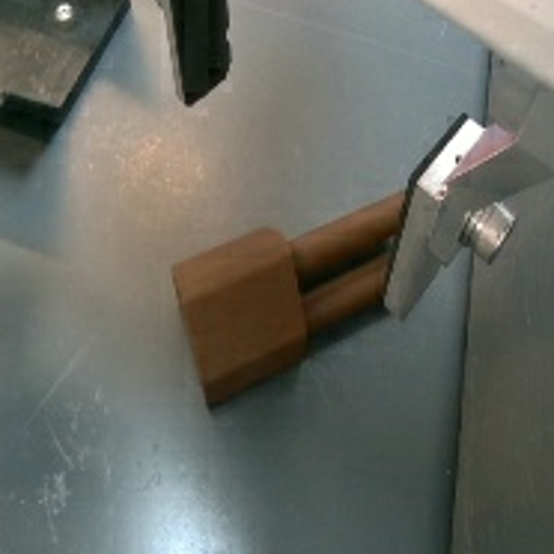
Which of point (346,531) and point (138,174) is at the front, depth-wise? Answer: point (346,531)
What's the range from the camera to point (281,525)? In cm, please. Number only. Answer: 16.5
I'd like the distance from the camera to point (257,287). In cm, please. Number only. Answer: 16.2
